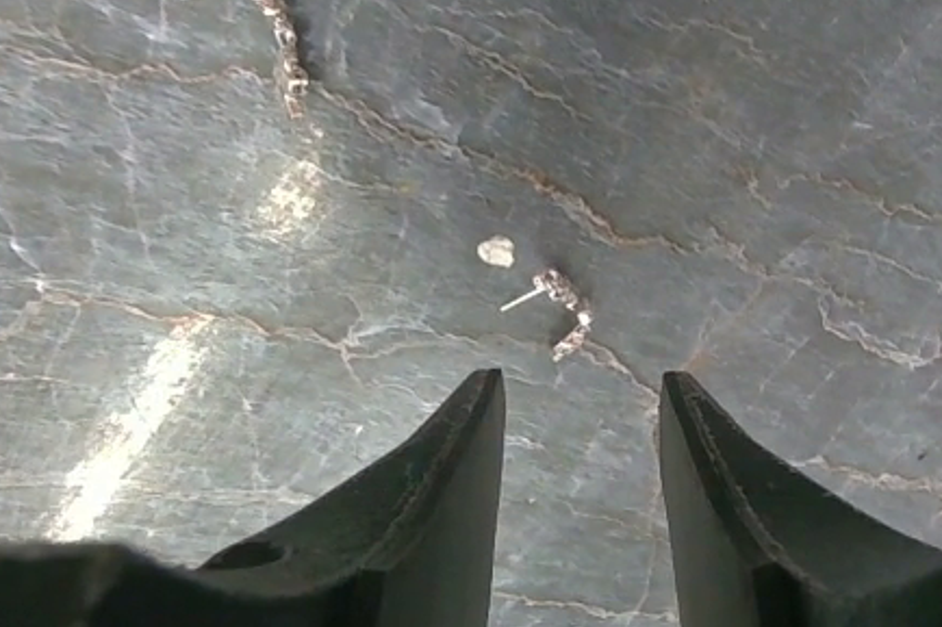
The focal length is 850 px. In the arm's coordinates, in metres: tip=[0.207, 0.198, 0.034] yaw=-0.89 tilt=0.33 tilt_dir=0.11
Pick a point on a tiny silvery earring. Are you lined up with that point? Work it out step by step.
Tiny silvery earring: pixel (563, 298)
Going straight down, the gripper lands at: (559, 304)
Gap right in the picture: about 0.001 m
Gap up in the picture: about 0.002 m
Picture right, in the arm's axes = (cos(yaw), sin(yaw)) = (cos(-0.89), sin(-0.89)) = (0.629, -0.777)
Picture up, in the arm's axes = (-sin(yaw), cos(yaw)) = (0.777, 0.629)
Move = gap right * picture right + gap up * picture up = 0.001 * (0.629, -0.777) + 0.002 * (0.777, 0.629) = (0.002, 0.000) m
Goal = tip + move = (0.207, 0.198) + (0.002, 0.000) = (0.209, 0.198) m
Length of the move = sqrt(0.002^2 + 0.000^2) = 0.002 m
Lined up (within 0.02 m)? 0.002 < 0.02, so yes
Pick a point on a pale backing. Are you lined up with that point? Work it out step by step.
Pale backing: pixel (493, 252)
Going straight down, the gripper lands at: (559, 304)
Gap right in the picture: about -0.011 m
Gap up in the picture: about 0.014 m
Picture right, in the arm's axes = (cos(yaw), sin(yaw)) = (cos(-0.89), sin(-0.89)) = (0.629, -0.777)
Picture up, in the arm's axes = (-sin(yaw), cos(yaw)) = (0.777, 0.629)
Move = gap right * picture right + gap up * picture up = -0.011 * (0.629, -0.777) + 0.014 * (0.777, 0.629) = (0.004, 0.017) m
Goal = tip + move = (0.207, 0.198) + (0.004, 0.017) = (0.211, 0.215) m
Length of the move = sqrt(0.004^2 + 0.017^2) = 0.017 m
Lined up (within 0.02 m)? 0.017 < 0.02, so yes
